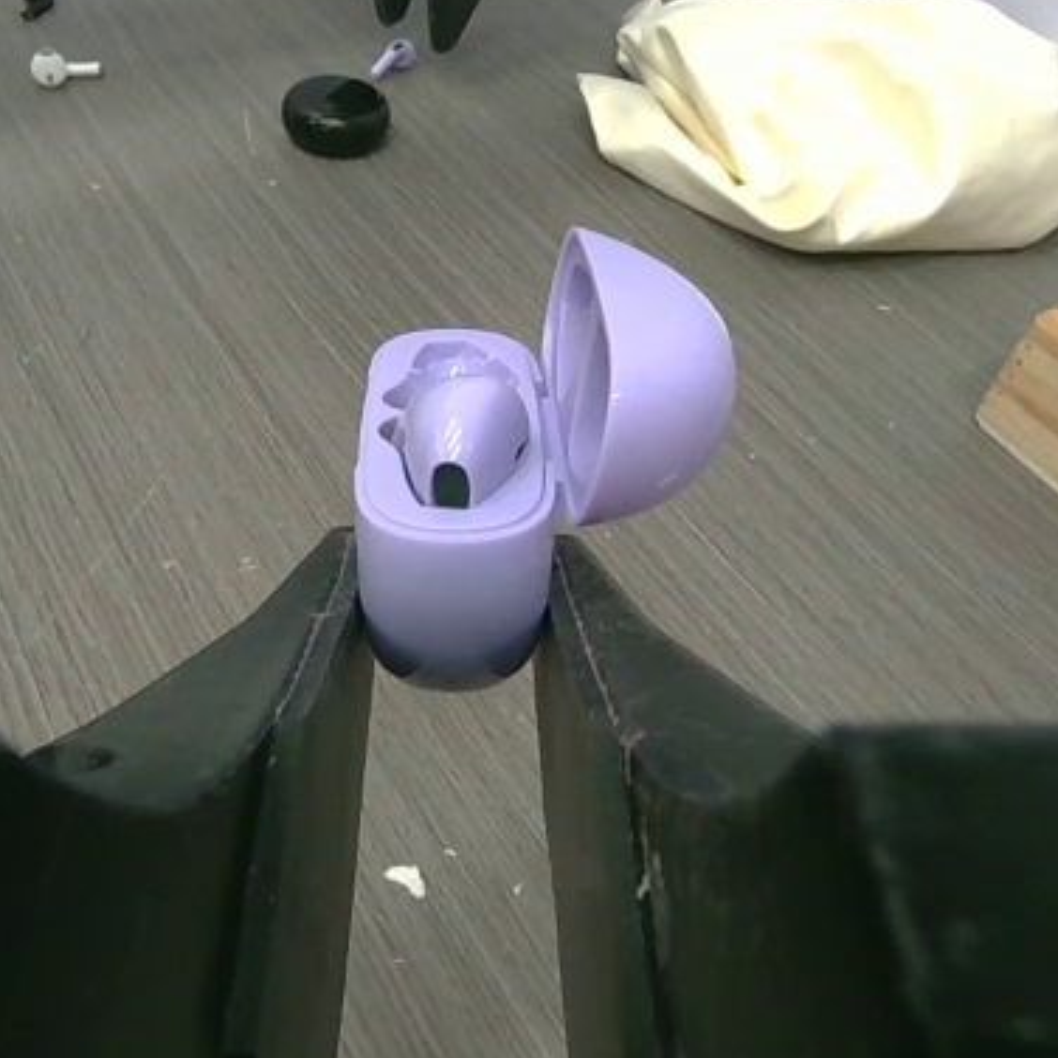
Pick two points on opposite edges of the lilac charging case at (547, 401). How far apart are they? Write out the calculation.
Physical size ~ 4.7 cm
Opposite edges: (360, 605), (669, 270)
Size in pixels = sqrt((669 - 360)**2 + (605 - 270)**2) = 456 px
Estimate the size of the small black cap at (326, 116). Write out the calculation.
Physical size ~ 4.7 cm
Opposite edges: (282, 116), (389, 116)
Size in pixels = 389 - 282 = 107 px
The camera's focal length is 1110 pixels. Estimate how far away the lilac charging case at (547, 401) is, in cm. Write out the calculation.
Depth = focal length * physical size / size in pixels = 1110 * 4.7 / 456 = 11.4 cm
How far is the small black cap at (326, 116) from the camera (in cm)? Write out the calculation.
Depth = focal length * physical size / size in pixels = 1110 * 4.7 / 107 = 48.8 cm
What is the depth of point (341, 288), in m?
0.429
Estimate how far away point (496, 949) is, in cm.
25.8
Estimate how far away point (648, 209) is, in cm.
49.9
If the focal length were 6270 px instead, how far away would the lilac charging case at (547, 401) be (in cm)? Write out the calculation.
Depth = focal length * physical size / size in pixels = 6270 * 4.7 / 456 = 64.6 cm
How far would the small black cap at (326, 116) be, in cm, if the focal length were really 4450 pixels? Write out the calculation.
Depth = focal length * physical size / size in pixels = 4450 * 4.7 / 107 = 195.5 cm
